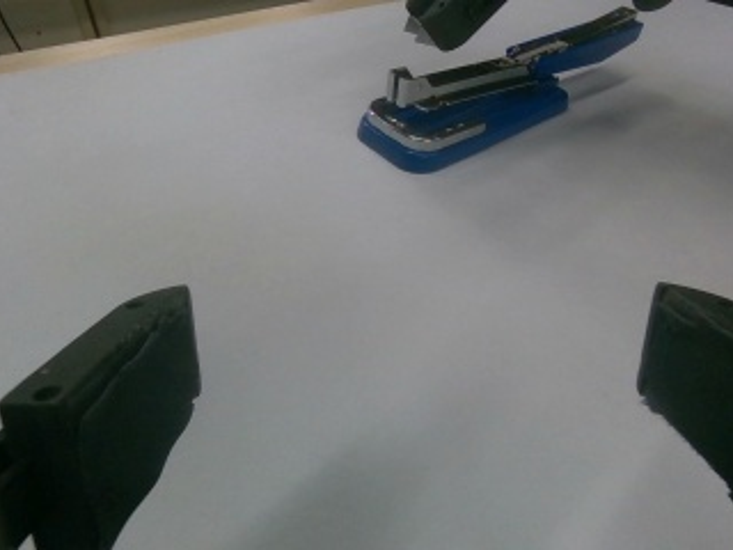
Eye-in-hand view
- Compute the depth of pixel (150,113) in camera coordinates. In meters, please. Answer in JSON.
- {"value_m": 0.285}
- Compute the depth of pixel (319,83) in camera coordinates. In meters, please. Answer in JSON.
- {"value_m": 0.323}
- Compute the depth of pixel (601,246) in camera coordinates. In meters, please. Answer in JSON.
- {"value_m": 0.219}
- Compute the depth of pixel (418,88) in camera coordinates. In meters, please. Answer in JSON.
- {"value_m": 0.246}
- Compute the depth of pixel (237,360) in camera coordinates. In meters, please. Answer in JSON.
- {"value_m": 0.167}
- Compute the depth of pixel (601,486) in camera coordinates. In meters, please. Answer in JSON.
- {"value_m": 0.142}
